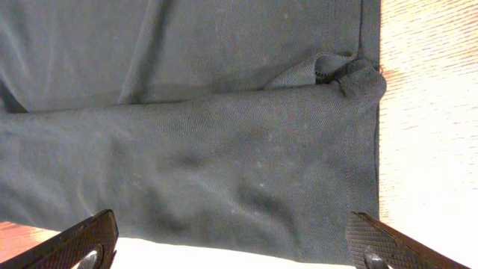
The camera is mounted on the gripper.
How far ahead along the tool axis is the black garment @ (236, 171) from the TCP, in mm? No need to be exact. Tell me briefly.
Looks like 96 millimeters.
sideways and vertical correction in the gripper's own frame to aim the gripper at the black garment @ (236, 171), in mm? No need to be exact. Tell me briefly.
It's 1 millimeter to the left and 39 millimeters down.
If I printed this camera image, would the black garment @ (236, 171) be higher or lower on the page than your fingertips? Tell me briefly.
The black garment @ (236, 171) is higher in the camera image.
